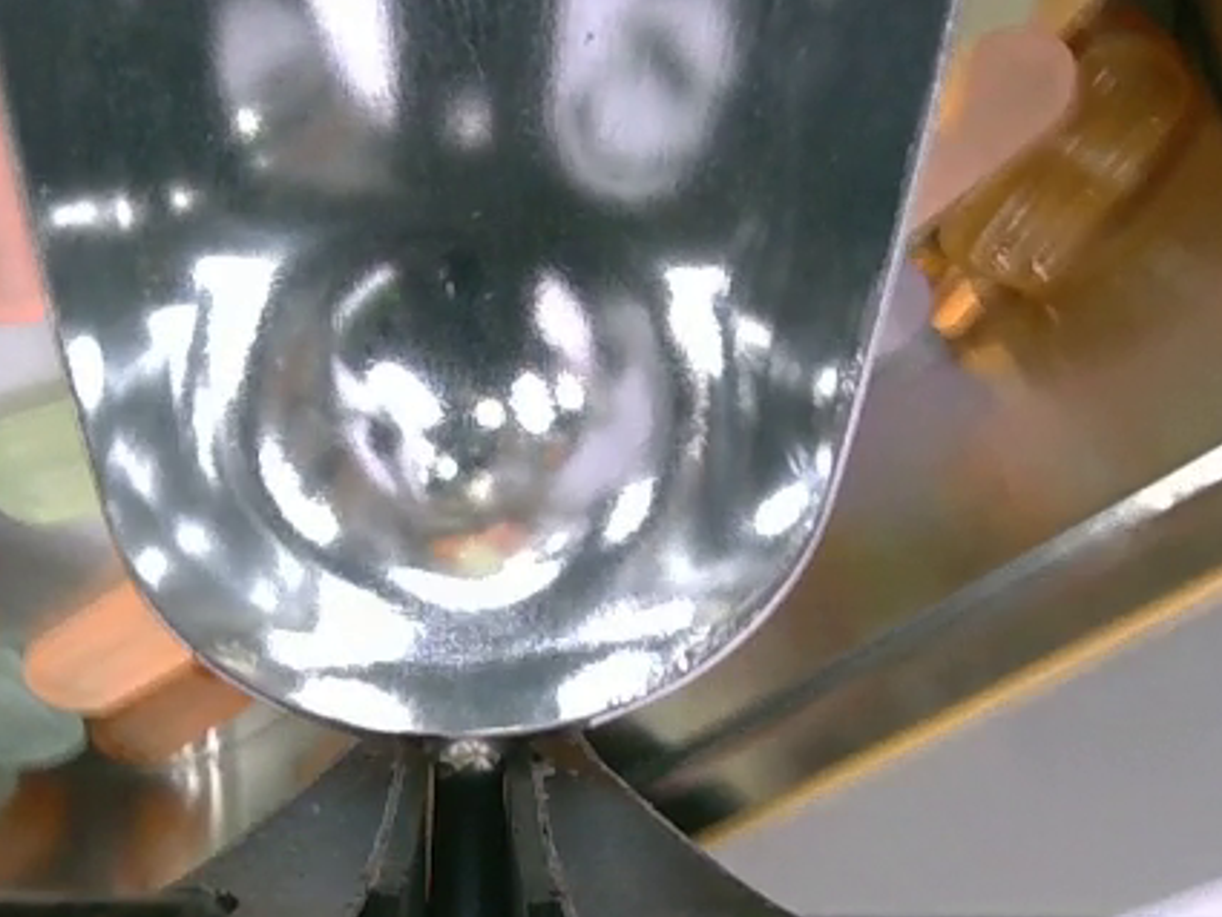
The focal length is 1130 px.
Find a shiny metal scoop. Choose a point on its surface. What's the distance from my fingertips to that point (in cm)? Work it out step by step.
Where the fingertips would meet: at (475, 697), depth ≈ 14.9 cm
Shiny metal scoop: at (467, 176), depth ≈ 8.5 cm
Ahead = object depth − fingertip depth = 8.5 − 14.9 = -6.4 cm
Right of the fingertips ≈ 0.1 cm
Down from the fingertips ≈ -4.8 cm
Total distance = √(ahead² + right² + down²) = √((-6.4)² + 0.1² + (-4.8)²) = 8.0 cm
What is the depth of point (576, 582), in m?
0.100
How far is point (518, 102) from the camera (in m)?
0.082
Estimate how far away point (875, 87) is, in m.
0.083
